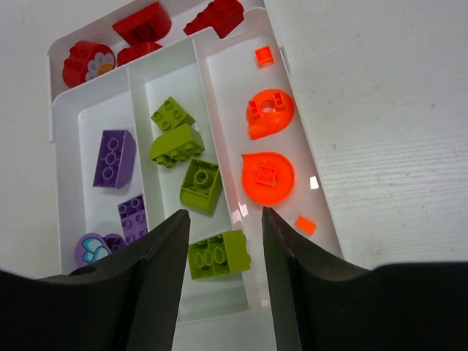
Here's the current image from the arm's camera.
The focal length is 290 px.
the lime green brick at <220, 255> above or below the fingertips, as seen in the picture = below
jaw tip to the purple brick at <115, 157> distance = 7.9 inches
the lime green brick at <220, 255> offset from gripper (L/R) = 0.3 inches left
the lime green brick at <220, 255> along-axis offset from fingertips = 0.8 inches
